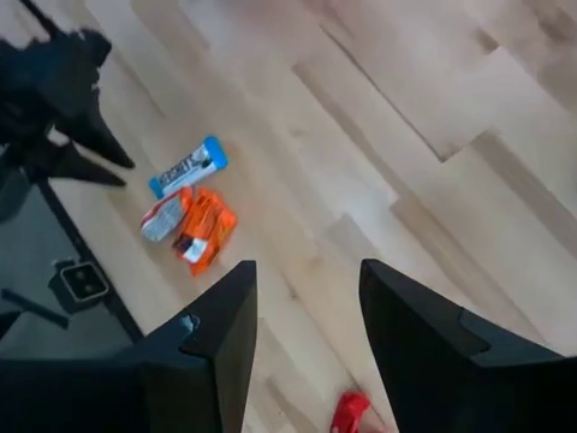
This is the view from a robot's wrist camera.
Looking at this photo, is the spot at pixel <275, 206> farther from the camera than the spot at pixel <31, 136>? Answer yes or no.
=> Yes
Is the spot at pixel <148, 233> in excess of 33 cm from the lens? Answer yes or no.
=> Yes
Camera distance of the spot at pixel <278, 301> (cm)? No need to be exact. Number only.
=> 38
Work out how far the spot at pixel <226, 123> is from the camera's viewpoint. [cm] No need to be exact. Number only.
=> 39
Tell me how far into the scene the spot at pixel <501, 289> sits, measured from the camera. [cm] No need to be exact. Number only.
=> 31
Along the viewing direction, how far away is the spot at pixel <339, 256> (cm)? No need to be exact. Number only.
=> 36
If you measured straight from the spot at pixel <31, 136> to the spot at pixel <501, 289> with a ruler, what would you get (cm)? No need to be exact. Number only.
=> 38
